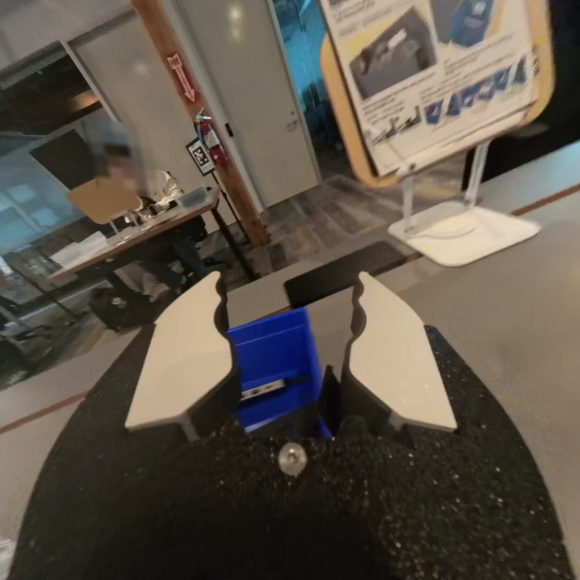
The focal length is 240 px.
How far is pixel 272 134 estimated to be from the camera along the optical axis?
3.293 metres

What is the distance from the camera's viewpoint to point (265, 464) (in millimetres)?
49

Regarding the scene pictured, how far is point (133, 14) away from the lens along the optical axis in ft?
8.231

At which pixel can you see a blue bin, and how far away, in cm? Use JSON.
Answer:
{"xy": [273, 351], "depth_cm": 34.6}

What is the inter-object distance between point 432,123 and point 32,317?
18.292 feet

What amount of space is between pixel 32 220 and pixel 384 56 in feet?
15.783

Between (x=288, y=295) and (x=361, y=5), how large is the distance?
1.497 ft

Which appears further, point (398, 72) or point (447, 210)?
point (447, 210)

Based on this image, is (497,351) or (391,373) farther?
(497,351)

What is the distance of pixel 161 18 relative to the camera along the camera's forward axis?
1.669m

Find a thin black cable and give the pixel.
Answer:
(298, 379)

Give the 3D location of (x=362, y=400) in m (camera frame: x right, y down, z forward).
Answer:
(0.021, 0.031, 0.069)

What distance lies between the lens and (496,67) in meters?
0.370

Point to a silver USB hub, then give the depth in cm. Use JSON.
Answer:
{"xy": [260, 391], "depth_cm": 32.3}

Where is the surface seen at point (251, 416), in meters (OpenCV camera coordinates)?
(-0.053, 0.172, 0.332)

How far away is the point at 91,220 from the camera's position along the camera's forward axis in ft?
11.238

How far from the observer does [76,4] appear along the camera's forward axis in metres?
2.400

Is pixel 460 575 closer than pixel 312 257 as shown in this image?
Yes

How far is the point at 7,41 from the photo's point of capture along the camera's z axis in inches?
96.37

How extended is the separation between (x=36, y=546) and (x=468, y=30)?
604 mm
